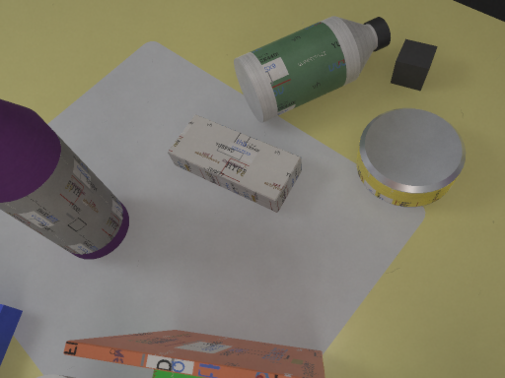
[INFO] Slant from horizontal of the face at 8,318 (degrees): 90
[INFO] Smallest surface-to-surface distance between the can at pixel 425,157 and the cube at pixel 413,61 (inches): 1.9
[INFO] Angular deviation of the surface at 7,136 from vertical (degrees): 25
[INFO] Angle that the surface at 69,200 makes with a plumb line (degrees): 0
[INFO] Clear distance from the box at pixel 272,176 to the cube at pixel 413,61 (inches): 5.4
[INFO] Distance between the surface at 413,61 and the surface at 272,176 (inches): 7.0
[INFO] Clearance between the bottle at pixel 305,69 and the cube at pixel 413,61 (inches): 0.5
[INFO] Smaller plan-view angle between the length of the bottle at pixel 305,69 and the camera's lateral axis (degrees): 25
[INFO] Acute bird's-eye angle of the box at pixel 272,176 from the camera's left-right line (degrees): 30
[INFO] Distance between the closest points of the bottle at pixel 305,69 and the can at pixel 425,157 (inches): 2.0
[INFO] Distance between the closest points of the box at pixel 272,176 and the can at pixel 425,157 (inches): 1.9
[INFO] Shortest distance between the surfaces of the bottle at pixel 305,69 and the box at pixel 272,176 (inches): 0.9
